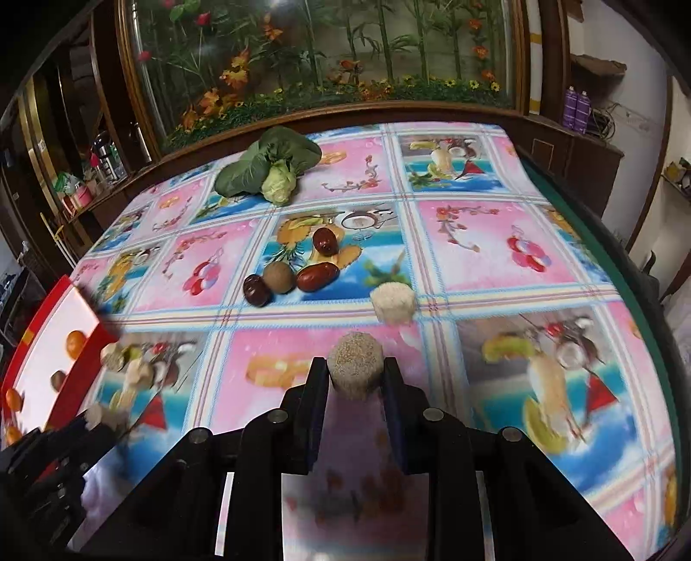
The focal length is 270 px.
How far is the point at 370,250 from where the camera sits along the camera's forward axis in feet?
0.684

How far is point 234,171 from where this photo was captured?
28.8 cm

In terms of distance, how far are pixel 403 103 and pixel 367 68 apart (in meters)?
0.230

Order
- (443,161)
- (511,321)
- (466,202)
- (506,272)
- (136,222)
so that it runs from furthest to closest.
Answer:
1. (136,222)
2. (443,161)
3. (466,202)
4. (506,272)
5. (511,321)

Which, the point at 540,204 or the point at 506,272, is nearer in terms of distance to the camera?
the point at 506,272

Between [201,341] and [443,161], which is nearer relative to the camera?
[201,341]

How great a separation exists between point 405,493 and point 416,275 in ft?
0.460

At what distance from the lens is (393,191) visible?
272 millimetres

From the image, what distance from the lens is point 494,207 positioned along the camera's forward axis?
0.237 m

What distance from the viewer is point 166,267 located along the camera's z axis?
0.239 meters

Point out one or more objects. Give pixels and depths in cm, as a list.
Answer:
- leafy green vegetable (270, 171): 26.4 cm
- brown round fruit (280, 277): 17.8 cm

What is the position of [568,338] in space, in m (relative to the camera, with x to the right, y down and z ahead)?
(0.144, 0.029, 0.131)

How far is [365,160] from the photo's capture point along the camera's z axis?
316mm

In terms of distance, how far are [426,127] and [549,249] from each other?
0.256 m

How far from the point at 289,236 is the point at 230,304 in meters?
0.087

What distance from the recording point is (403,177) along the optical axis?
0.963 ft

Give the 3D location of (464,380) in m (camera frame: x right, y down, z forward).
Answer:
(0.061, 0.046, 0.129)

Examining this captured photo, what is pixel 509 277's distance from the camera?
0.173 meters
